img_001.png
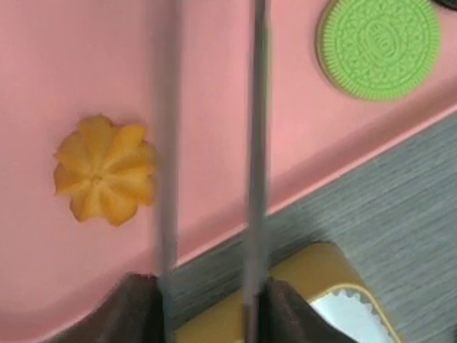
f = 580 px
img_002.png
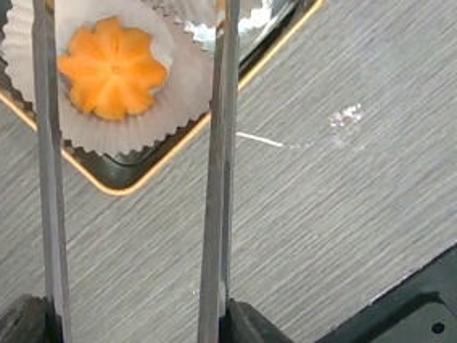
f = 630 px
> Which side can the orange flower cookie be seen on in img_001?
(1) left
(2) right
1
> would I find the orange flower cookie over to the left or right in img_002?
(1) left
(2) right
1
